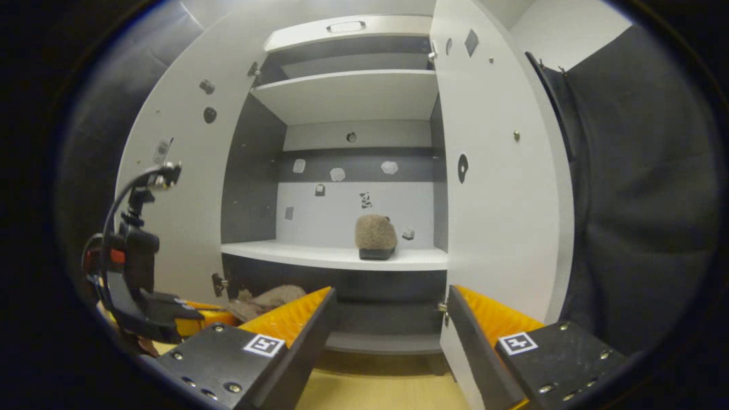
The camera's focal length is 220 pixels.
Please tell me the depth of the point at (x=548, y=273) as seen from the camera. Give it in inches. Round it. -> 4
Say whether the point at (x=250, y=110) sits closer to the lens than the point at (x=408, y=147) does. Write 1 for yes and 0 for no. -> 1
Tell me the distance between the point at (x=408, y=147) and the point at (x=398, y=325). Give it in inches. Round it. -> 22
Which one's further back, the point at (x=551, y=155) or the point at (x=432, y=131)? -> point at (x=432, y=131)
